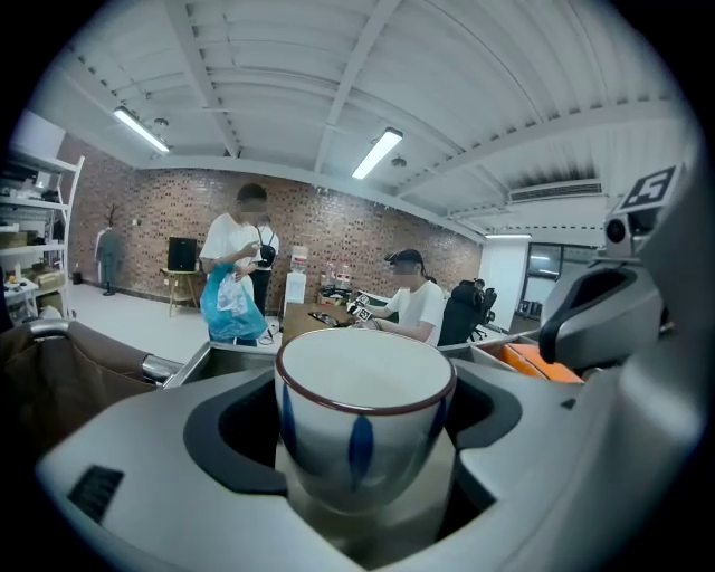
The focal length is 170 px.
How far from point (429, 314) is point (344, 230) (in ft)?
7.882

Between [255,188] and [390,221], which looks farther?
[390,221]

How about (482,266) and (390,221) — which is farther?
(482,266)

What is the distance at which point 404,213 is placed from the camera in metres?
3.451

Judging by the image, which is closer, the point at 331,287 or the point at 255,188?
the point at 255,188

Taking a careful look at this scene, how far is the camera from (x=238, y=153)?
6.895 feet

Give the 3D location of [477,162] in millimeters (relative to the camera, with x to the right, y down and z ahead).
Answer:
(1473, -1503, 1554)

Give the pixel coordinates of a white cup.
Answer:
[363, 419]

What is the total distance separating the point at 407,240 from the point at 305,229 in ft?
7.010

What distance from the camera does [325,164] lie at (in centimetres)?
266.1

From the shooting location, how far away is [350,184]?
113.67 inches

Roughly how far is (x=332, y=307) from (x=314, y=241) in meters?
1.730

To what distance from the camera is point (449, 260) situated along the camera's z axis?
413.8 centimetres

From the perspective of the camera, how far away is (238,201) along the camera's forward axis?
0.884 meters

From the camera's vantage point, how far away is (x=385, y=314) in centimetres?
161.2

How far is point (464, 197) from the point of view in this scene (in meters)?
2.861

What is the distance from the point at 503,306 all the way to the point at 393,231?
3.812 m

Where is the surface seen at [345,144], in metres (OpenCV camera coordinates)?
(-0.183, -2.036, 2.047)
